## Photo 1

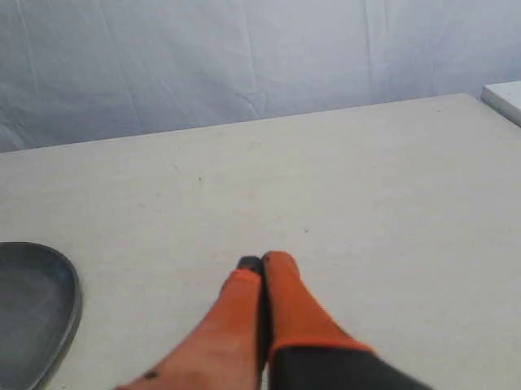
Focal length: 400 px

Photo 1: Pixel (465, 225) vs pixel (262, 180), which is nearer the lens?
Pixel (465, 225)
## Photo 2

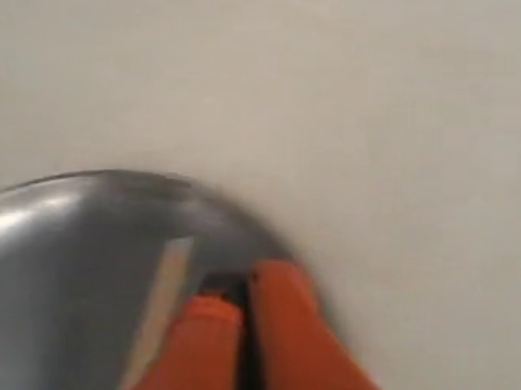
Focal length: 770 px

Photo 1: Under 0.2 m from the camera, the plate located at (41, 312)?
No
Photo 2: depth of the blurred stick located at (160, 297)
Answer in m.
0.359 m
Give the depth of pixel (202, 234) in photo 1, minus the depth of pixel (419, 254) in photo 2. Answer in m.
0.074 m
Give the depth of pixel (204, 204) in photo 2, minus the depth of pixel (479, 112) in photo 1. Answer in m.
-0.235 m
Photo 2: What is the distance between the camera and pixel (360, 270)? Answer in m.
0.358 m
